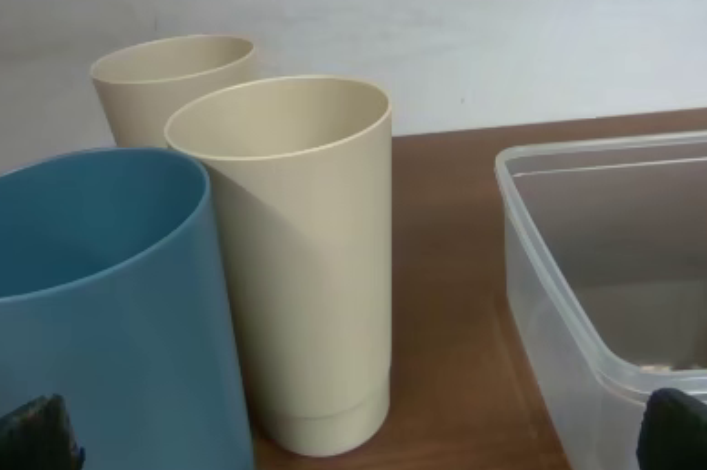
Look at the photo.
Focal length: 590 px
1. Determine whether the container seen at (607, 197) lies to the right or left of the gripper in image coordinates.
right
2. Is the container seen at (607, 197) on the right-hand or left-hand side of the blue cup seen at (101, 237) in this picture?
right
